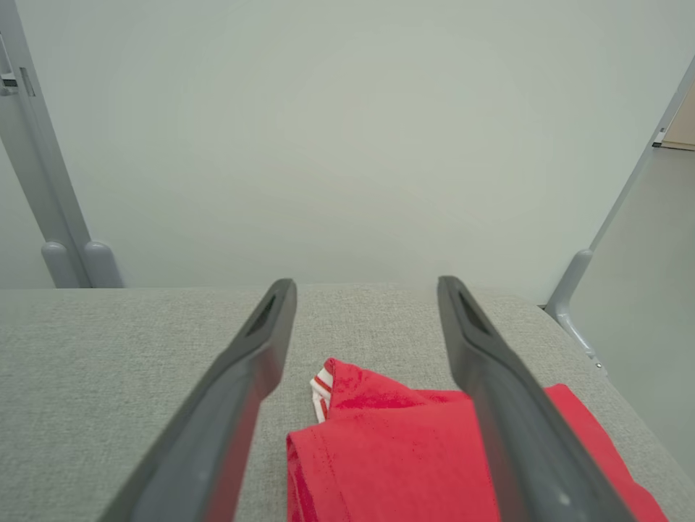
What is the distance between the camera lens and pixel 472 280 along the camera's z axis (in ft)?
2.467

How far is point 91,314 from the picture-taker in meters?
0.300

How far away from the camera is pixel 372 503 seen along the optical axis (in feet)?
0.566

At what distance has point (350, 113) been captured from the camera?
20.70 inches

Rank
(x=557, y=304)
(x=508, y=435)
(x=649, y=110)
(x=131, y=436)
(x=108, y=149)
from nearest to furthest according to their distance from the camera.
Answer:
(x=508, y=435)
(x=131, y=436)
(x=108, y=149)
(x=649, y=110)
(x=557, y=304)

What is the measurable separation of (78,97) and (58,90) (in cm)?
2.4

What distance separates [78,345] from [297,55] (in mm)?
418

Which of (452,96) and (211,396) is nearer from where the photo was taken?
(211,396)

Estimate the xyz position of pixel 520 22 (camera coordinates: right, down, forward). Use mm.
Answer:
(242, -335, 486)

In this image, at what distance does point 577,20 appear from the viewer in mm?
494

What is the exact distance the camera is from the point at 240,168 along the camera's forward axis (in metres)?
0.550

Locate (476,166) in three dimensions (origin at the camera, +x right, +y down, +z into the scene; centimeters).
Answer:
(22.0, -16.1, 60.5)

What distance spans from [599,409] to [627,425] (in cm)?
2.3

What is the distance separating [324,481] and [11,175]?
2.070ft

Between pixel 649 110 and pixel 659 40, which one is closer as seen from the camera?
pixel 659 40

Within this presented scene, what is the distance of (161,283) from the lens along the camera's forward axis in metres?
0.650

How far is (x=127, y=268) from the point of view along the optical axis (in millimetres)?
626

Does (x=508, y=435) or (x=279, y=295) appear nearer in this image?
(x=508, y=435)

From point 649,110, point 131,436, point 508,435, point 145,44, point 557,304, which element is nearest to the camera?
point 508,435

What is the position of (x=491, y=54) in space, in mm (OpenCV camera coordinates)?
(209, -298, 506)

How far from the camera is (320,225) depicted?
62.7 centimetres

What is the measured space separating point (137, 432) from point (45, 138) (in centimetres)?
48.5

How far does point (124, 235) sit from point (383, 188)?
0.436 meters
